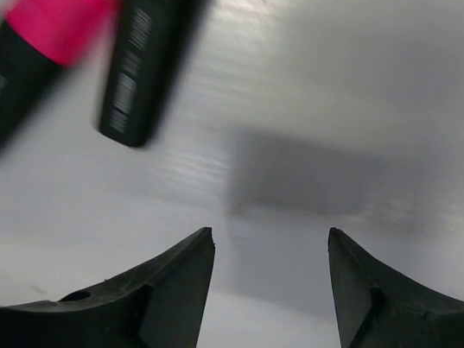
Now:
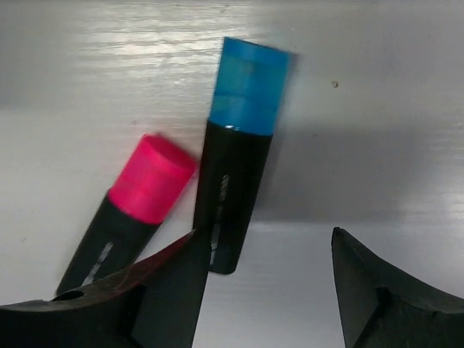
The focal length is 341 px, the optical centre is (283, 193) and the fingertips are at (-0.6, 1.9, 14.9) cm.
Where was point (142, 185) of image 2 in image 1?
[49, 10]
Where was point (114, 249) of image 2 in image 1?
[7, 88]
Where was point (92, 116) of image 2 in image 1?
out of view
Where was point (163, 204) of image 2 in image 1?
[72, 40]
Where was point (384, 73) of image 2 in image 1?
out of view
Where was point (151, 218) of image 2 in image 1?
[55, 55]
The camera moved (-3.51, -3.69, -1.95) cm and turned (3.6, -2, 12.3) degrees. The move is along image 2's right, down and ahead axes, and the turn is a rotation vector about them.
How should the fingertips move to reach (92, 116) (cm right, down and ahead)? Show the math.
Match in image 1: out of view, so can't triangulate
Depth by eye ≈ 14.6 cm
Right of the camera ≈ -8.3 cm
Down from the camera ≈ -3.4 cm
Offset = (right, down, depth) − fingertips = (-8.3, -3.4, 14.6) − (-0.6, 1.9, 14.9) = (-7.7, -5.3, -0.3) cm
Would closing now pinch that exact spot? no
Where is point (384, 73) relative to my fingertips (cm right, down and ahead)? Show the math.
Match in image 1: out of view, so can't triangulate
Depth by eye ≈ 13.7 cm
Right of the camera = (x − centre x) × depth ÷ focal length = (384 − 283) × 13.7 ÷ 341 = 4.1 cm
Down from the camera = (y − centre y) × depth ÷ focal length = (73 − 193) × 13.7 ÷ 341 = -4.8 cm
Offset = (right, down, depth) − fingertips = (4.1, -4.8, 13.7) − (-0.6, 1.9, 14.9) = (4.7, -6.7, -1.2) cm
Would closing now pinch that exact spot? no
